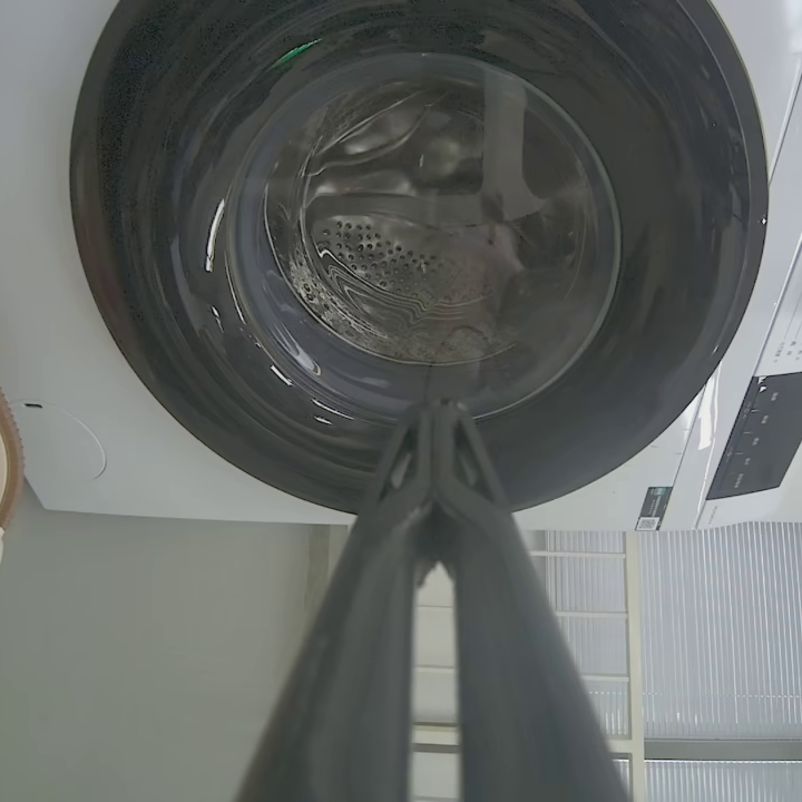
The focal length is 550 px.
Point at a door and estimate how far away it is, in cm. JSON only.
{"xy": [182, 369], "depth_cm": 45.7}
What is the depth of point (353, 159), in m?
0.43
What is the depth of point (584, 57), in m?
0.33
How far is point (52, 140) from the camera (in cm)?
39.1
